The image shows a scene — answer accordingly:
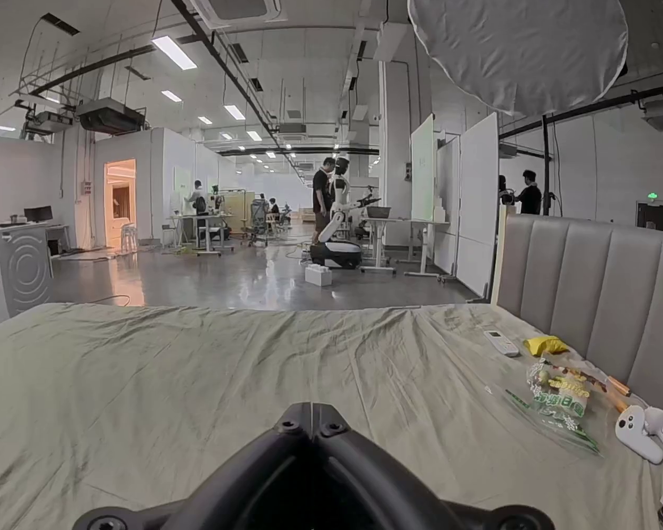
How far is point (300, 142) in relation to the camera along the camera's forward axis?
7598 mm

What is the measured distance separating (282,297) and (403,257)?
282.4 cm

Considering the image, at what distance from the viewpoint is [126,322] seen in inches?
31.44

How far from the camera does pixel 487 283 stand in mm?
2549

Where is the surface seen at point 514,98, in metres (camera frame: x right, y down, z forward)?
(0.736, -0.669, 0.936)

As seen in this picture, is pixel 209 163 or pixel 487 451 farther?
pixel 209 163

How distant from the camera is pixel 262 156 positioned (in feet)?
23.902

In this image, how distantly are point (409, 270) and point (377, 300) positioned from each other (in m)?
1.593

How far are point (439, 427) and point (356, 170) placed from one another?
7.266 metres

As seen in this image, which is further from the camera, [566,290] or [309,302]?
[309,302]

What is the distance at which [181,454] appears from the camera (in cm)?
33.7

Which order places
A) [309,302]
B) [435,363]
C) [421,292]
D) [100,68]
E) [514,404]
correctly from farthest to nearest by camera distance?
[100,68], [421,292], [309,302], [435,363], [514,404]

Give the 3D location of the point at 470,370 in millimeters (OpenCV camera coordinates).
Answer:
(318, 233, 602)

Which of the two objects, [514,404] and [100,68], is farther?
[100,68]

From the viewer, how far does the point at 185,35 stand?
11.529 feet

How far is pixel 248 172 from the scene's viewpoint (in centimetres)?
731.6

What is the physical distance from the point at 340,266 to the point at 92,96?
22.972 ft

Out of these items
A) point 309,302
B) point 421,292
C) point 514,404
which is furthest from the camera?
point 421,292

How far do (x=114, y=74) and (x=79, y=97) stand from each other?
108.3cm

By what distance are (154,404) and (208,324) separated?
0.409 m

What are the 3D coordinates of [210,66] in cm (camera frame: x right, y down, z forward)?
(-270.4, -461.9, 552.6)

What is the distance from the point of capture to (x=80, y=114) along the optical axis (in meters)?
4.519

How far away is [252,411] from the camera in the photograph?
462 mm
